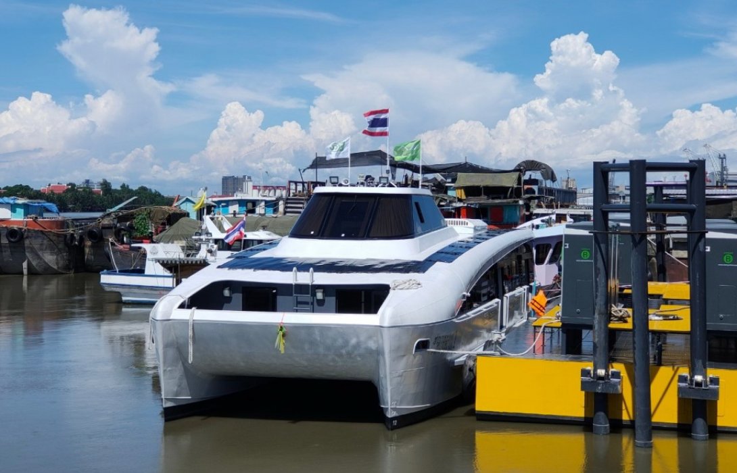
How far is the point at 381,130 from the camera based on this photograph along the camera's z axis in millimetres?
17891

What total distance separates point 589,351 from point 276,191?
144 ft

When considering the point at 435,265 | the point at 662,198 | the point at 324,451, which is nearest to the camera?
the point at 324,451

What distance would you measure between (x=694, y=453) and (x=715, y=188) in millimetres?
34401

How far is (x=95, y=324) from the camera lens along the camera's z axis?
871 inches

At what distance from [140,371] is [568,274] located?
27.4ft

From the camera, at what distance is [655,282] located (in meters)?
14.3

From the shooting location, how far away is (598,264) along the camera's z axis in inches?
408

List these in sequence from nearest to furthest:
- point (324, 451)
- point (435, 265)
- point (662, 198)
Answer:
point (324, 451)
point (435, 265)
point (662, 198)

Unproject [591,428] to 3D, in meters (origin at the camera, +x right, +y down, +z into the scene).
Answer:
(2.98, 2.57, 10.68)

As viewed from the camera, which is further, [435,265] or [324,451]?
[435,265]

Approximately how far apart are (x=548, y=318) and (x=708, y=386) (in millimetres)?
2998

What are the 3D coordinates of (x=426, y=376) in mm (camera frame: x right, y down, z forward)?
(782, 1897, 10828)

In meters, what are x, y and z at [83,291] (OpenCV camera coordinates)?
(-11.30, 2.19, 31.75)

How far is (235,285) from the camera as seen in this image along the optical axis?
12.0m

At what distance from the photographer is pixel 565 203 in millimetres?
45625

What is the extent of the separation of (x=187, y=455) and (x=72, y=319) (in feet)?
47.5

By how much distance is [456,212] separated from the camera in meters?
33.3

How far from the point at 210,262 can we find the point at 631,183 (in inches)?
727

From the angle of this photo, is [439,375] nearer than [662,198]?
Yes

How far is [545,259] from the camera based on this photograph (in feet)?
65.4

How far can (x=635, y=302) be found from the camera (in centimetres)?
988

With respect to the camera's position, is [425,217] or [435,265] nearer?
[435,265]
